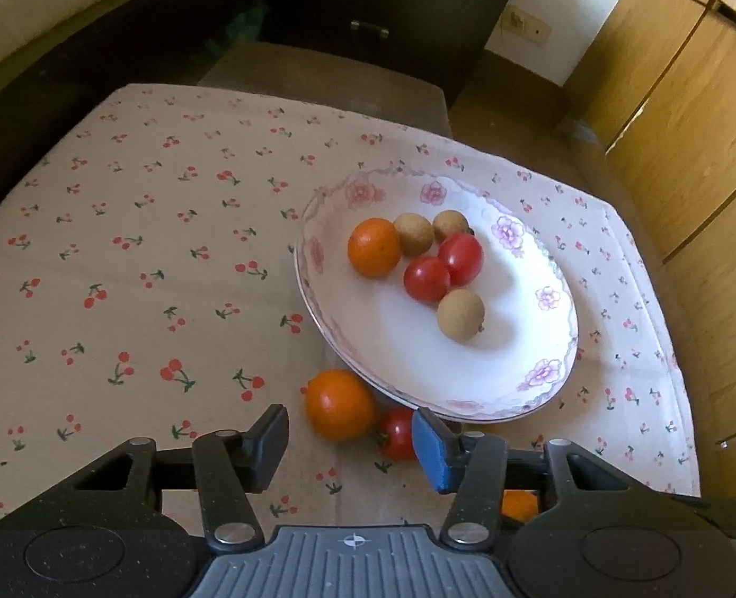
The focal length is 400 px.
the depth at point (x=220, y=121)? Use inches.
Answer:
Approximately 11.9 inches.
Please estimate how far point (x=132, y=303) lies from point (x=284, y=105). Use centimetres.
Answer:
Approximately 23.9 centimetres.
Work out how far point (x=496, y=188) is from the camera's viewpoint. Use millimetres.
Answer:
Approximately 355 millimetres.
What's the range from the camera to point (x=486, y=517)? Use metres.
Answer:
Approximately 0.062 metres.
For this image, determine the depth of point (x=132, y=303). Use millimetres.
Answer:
Approximately 189 millimetres.
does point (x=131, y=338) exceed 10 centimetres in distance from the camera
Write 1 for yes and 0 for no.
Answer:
1
